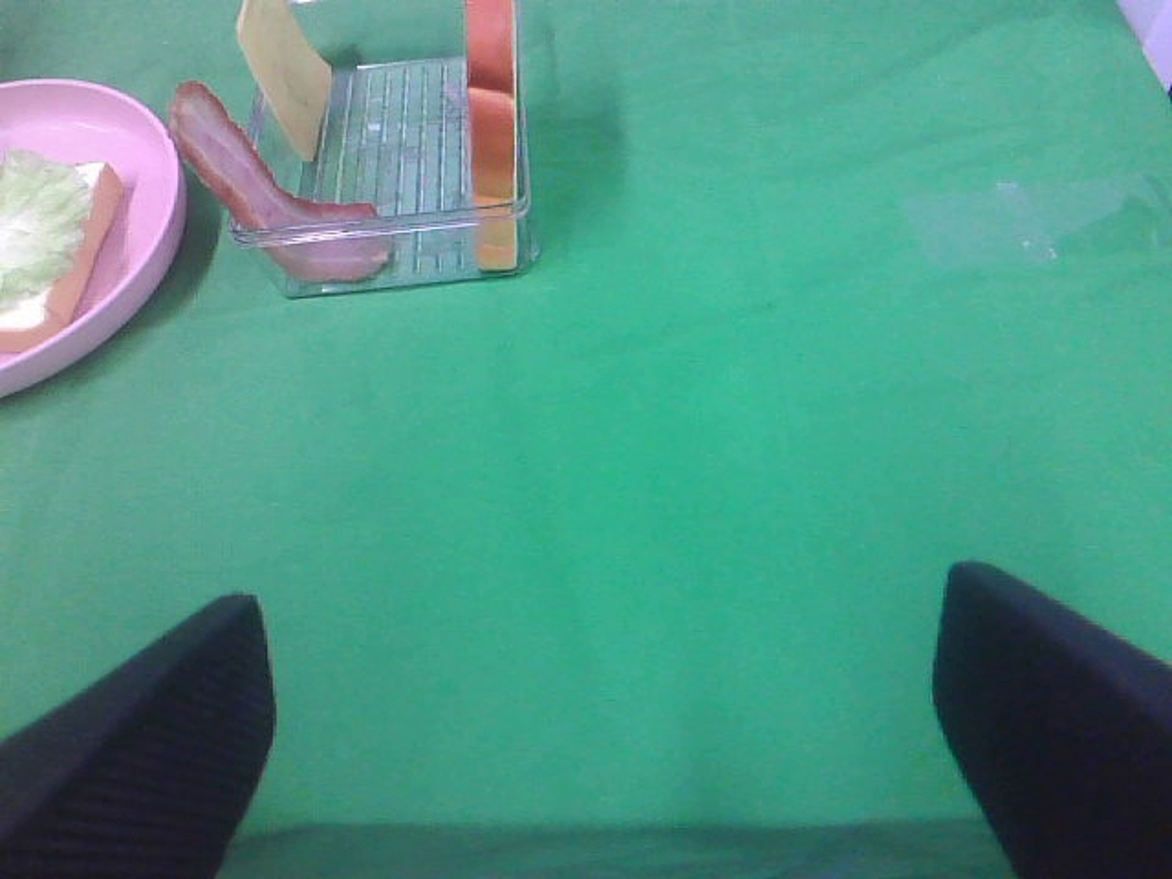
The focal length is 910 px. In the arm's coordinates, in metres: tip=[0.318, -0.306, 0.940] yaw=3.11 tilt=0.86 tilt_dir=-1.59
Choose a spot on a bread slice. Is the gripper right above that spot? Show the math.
Bread slice: pixel (39, 315)
Spot straight below the gripper: (578, 799)
Error right in the image ≈ -0.238 m
Error up in the image ≈ 0.201 m
Image right, in the arm's axes = (cos(yaw), sin(yaw)) = (cos(3.11), sin(3.11)) = (-1.000, 0.032)
Image up, in the arm's axes = (-sin(yaw), cos(yaw)) = (-0.032, -1.000)
Move = error right * image right + error up * image up = -0.238 * (-1.000, 0.032) + 0.201 * (-0.032, -1.000) = (0.232, -0.209) m
Target = tip + move = (0.318, -0.306) + (0.232, -0.209) = (0.550, -0.515) m
Distance to move = sqrt(0.232^2 + (-0.209)^2) = 0.312 m
Lined up (within 0.02 m)? 0.312 >= 0.02, so no
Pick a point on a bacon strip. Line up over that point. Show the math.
Bacon strip: pixel (217, 147)
Spot straight below the gripper: (578, 799)
Error right in the image ≈ -0.153 m
Error up in the image ≈ 0.252 m
Image right, in the arm's axes = (cos(yaw), sin(yaw)) = (cos(3.11), sin(3.11)) = (-1.000, 0.032)
Image up, in the arm's axes = (-sin(yaw), cos(yaw)) = (-0.032, -1.000)
Move = error right * image right + error up * image up = -0.153 * (-1.000, 0.032) + 0.252 * (-0.032, -1.000) = (0.145, -0.257) m
Target = tip + move = (0.318, -0.306) + (0.145, -0.257) = (0.463, -0.563) m
Distance to move = sqrt(0.145^2 + (-0.257)^2) = 0.295 m
Lined up before the move (within 0.02 m)? 0.295 >= 0.02, so no
